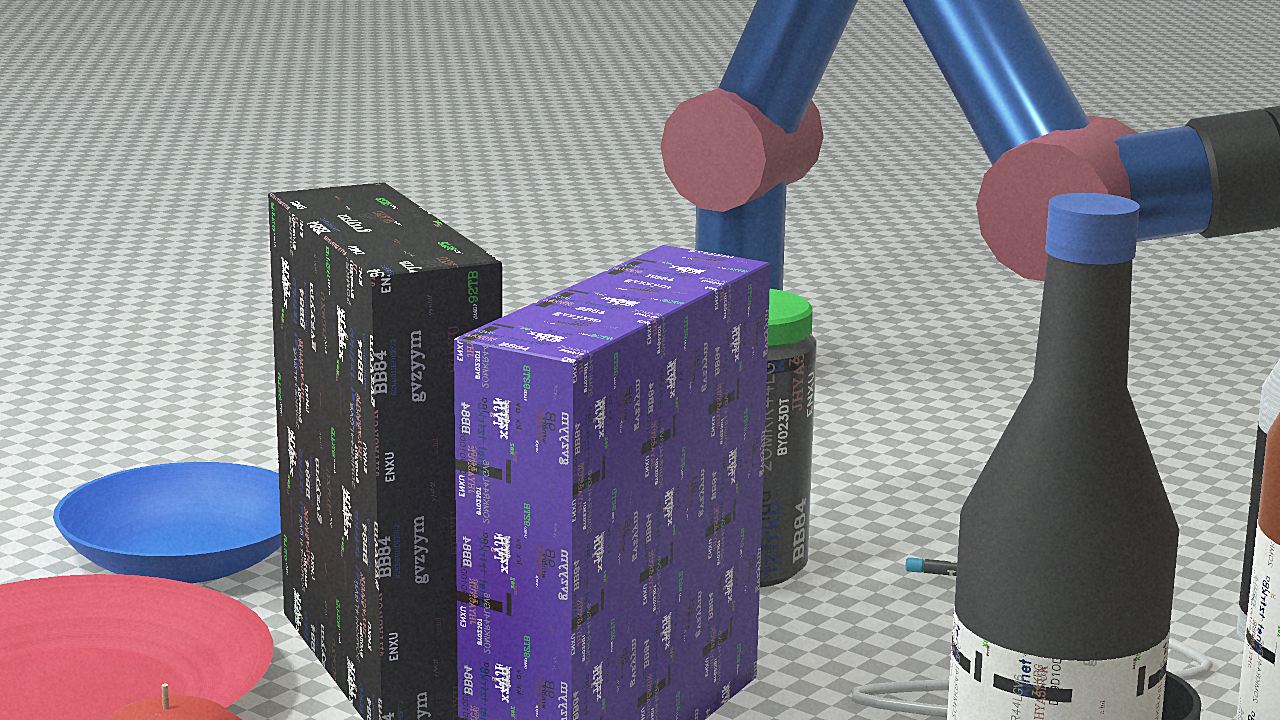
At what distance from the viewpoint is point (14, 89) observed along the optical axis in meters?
2.401

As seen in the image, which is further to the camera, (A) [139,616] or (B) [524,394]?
(A) [139,616]

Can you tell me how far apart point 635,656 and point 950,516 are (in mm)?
367

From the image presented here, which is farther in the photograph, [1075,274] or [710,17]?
[710,17]

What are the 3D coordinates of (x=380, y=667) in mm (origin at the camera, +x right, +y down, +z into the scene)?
(-116, 137, 1011)

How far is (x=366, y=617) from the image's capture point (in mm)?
1022

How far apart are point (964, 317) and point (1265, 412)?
1.861 feet

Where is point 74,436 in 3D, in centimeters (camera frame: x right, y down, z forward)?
(-34.9, 4.7, 140.0)

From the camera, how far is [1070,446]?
0.767m

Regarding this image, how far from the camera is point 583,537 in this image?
0.920 m

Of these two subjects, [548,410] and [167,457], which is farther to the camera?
[167,457]

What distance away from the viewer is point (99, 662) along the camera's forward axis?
1092 millimetres

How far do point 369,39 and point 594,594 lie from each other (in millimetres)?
1864

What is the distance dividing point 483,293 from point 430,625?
15.4cm

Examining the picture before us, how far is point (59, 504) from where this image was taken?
1210 mm

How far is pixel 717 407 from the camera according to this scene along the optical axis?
1.007 m

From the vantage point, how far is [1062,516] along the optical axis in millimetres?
765
